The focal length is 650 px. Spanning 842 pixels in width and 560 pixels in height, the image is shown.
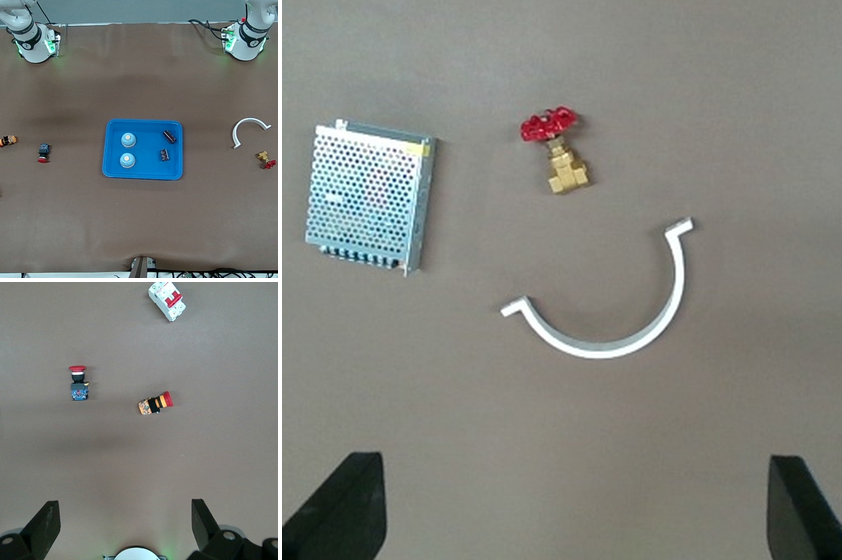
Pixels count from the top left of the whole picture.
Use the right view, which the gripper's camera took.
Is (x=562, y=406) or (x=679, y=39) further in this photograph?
(x=562, y=406)

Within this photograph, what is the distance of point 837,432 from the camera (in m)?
0.64

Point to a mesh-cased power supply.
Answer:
[370,197]

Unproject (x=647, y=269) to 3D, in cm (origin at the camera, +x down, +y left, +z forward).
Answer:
(-1.0, -8.4, 62.8)

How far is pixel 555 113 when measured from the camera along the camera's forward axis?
572 millimetres

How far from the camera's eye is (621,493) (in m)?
0.69

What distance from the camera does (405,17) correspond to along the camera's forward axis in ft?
1.98

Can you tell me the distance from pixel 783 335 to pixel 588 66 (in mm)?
318

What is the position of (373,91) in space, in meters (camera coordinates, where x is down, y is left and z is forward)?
(-0.179, 0.177, 0.623)

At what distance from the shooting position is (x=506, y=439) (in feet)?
2.25

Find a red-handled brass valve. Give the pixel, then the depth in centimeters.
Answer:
[560,147], 58.8 centimeters

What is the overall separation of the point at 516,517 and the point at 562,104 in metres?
0.43

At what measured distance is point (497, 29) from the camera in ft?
1.95

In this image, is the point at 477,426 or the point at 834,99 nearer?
the point at 834,99

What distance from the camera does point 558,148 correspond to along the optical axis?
0.59m

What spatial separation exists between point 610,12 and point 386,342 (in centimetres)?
39.0

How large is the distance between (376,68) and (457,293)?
0.747ft

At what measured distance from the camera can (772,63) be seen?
0.57 meters

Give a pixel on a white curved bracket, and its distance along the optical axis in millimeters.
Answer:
[612, 350], 627 millimeters

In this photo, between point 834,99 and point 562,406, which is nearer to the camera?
point 834,99
